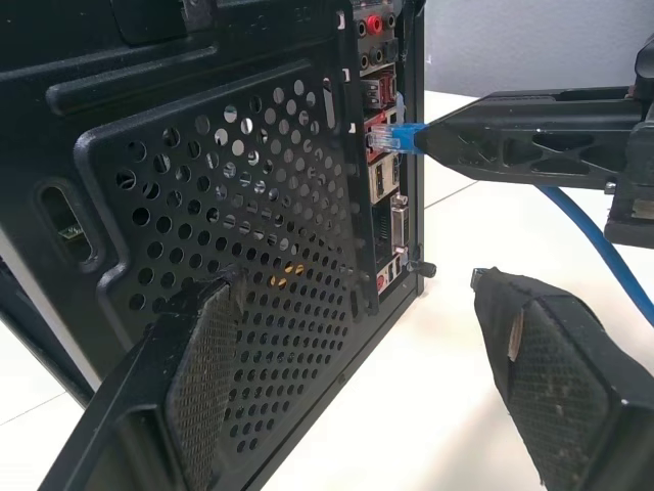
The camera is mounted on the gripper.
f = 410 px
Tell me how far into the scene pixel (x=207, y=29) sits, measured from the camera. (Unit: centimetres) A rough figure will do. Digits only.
11
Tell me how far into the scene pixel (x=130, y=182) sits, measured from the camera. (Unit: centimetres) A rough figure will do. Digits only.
10
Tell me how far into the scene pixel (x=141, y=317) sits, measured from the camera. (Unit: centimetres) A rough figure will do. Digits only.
11
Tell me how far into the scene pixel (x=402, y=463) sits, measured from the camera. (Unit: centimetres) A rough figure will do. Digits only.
18
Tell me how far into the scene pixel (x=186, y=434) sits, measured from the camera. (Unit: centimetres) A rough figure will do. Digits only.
6
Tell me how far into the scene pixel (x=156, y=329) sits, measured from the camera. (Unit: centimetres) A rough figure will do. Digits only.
7
